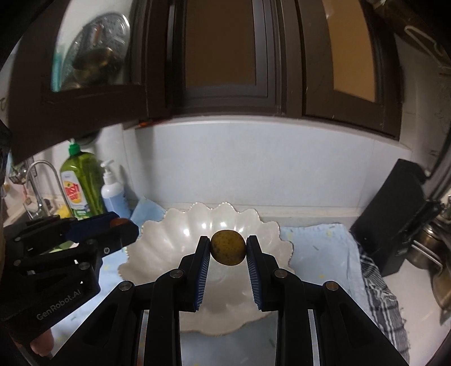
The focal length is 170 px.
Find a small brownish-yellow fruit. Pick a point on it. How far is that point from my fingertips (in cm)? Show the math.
Where the fingertips would meet: at (229, 241), depth ≈ 12.9 cm
Small brownish-yellow fruit: at (227, 248), depth ≈ 11.2 cm
Ahead = object depth - fingertip depth = 11.2 - 12.9 = -1.7 cm
Right of the fingertips ≈ -0.1 cm
Down from the fingertips ≈ 0.0 cm
Straight-line distance = sqrt(ahead^2 + right^2 + down^2) = sqrt((-1.7)^2 + (-0.1)^2 + 0.0^2) = 1.7 cm
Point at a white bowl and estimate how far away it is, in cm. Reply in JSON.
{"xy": [227, 307], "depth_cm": 22.5}
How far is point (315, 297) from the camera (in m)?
0.064
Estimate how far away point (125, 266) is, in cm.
22.4
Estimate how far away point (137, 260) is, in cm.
25.9
